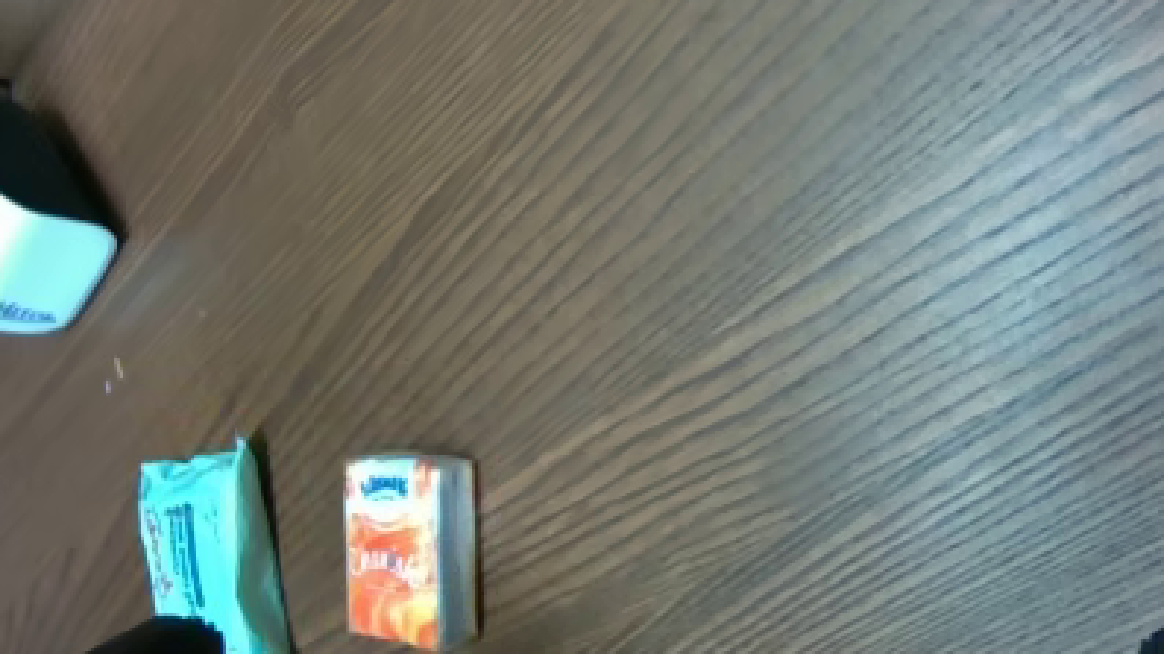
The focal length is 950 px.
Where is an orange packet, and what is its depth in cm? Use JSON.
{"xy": [406, 488], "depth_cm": 38.2}
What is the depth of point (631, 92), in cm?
35.6
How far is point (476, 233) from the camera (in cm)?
39.4
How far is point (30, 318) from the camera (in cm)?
51.5
